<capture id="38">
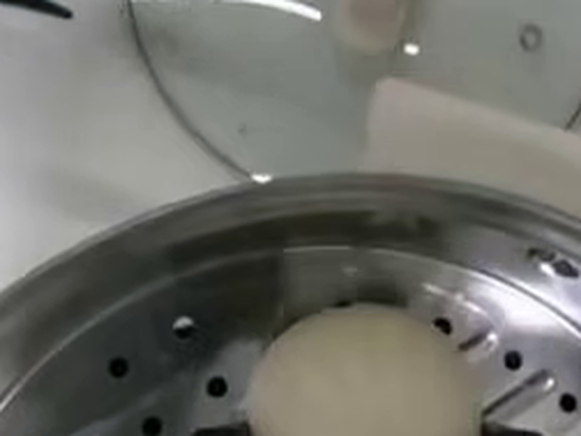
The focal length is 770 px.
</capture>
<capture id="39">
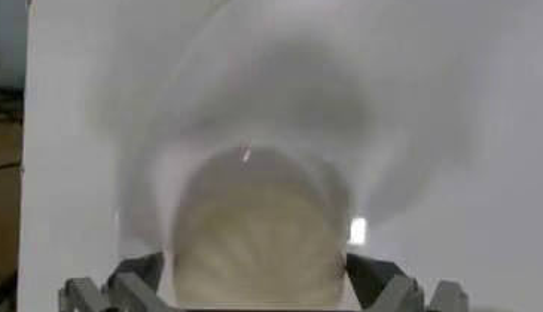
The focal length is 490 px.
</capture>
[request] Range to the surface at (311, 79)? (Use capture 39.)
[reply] 243 mm.
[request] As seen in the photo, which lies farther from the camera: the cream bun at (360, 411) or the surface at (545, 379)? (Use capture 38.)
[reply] The surface at (545, 379).
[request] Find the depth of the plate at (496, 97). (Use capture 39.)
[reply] 249 mm.
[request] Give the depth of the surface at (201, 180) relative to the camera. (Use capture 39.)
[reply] 242 mm.
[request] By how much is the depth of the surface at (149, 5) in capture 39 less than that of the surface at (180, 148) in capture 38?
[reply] 173 mm.
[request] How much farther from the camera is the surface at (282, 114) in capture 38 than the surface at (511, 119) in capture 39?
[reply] 170 mm.
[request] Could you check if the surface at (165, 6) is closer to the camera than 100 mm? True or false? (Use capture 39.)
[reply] False.
